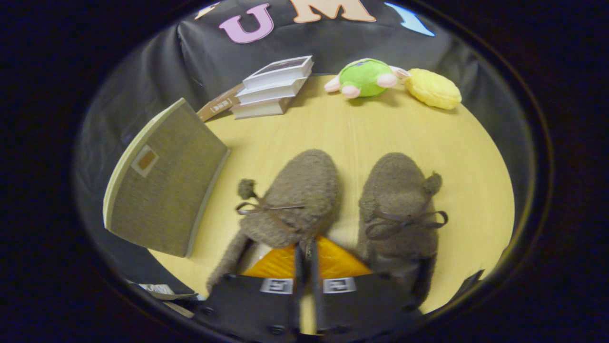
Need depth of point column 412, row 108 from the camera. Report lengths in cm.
28.0 centimeters
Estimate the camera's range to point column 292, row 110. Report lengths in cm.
34.8 centimeters
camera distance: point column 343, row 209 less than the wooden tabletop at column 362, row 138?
yes
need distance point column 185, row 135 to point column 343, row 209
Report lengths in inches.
10.9 inches
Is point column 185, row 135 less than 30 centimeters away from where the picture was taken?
yes
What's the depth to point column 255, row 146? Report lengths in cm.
30.3 centimeters
